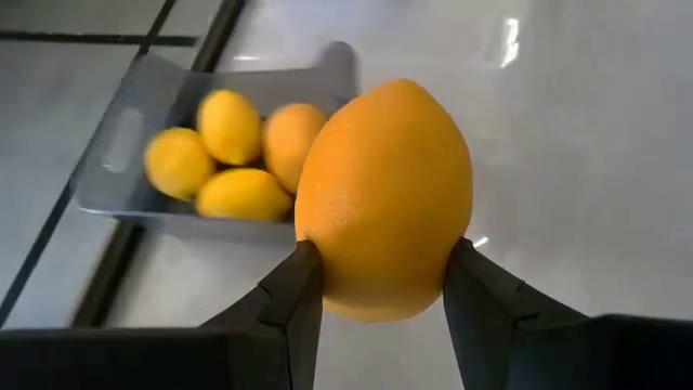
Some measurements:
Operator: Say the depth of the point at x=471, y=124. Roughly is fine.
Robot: About 29 cm from the camera.
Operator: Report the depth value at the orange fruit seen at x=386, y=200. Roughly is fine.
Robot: About 9 cm from the camera.
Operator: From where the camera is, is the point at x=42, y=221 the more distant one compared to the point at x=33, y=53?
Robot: no
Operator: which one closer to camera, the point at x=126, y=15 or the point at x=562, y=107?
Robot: Should be the point at x=562, y=107.
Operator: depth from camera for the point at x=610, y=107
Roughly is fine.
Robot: About 27 cm from the camera.
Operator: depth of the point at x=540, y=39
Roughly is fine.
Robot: 30 cm or so.
